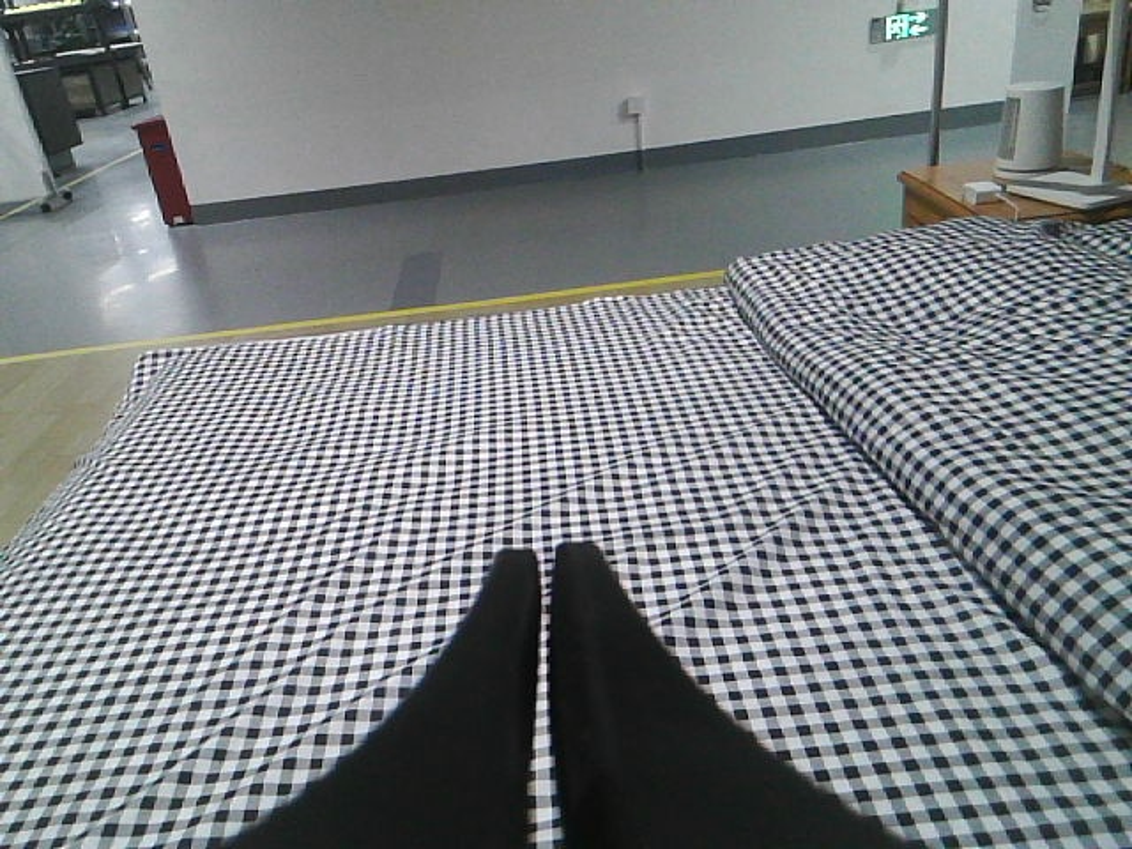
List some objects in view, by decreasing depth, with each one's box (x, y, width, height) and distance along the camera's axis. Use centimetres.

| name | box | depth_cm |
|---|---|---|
| wooden desk | [899, 161, 233, 65] | 191.5 |
| white cylindrical container | [994, 81, 71, 98] | 182.7 |

